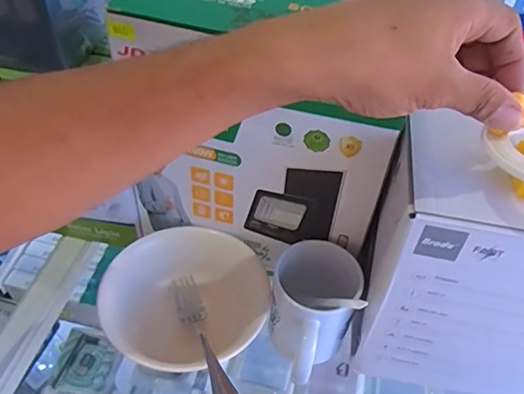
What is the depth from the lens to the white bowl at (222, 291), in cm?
48.1
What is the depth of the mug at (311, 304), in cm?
46.3
